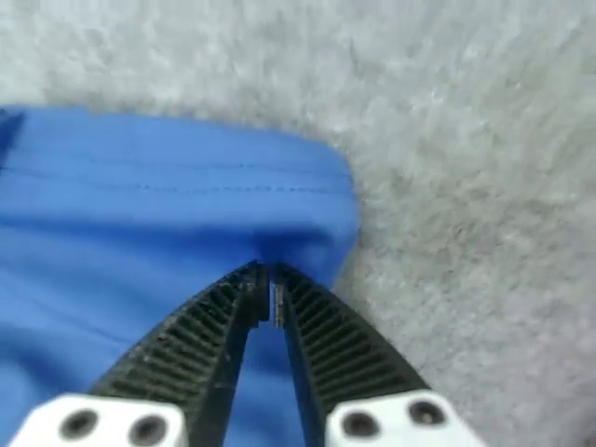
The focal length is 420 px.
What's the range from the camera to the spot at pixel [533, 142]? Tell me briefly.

Relative to the camera, the spot at pixel [533, 142] sits at a depth of 0.117 metres.

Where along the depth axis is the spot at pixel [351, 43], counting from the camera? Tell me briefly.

From the viewpoint of this photo, the spot at pixel [351, 43] is 0.109 metres away.

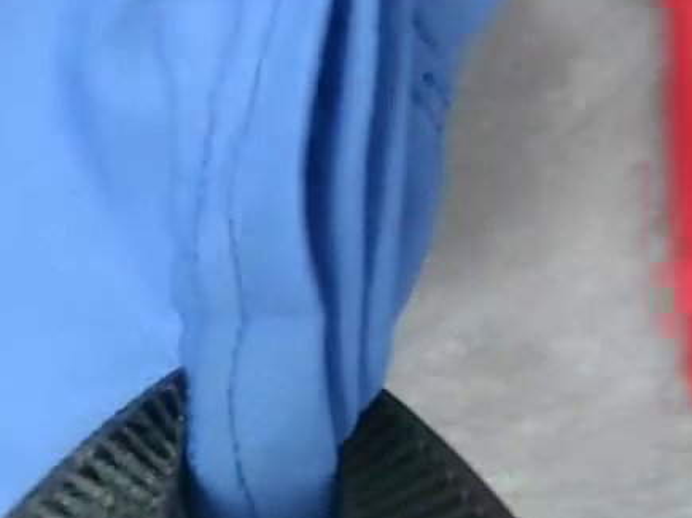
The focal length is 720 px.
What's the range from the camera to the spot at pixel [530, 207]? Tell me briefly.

Relative to the camera, the spot at pixel [530, 207] sits at a depth of 0.157 metres.

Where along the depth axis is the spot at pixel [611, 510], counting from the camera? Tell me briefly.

From the viewpoint of this photo, the spot at pixel [611, 510] is 0.186 metres away.

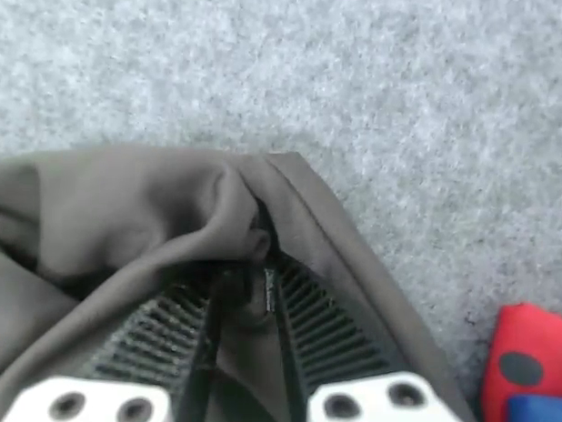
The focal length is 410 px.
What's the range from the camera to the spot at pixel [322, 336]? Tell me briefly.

Relative to the camera, the spot at pixel [322, 336] sits at a depth of 0.095 metres.

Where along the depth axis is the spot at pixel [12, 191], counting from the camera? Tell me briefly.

From the viewpoint of this photo, the spot at pixel [12, 191] is 0.112 metres away.

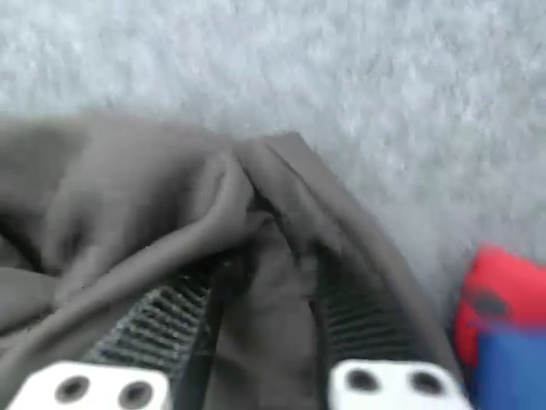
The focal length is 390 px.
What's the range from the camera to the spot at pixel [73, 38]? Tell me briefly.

Relative to the camera, the spot at pixel [73, 38] sits at a depth of 0.118 metres.

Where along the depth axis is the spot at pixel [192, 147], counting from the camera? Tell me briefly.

From the viewpoint of this photo, the spot at pixel [192, 147] is 0.114 metres away.

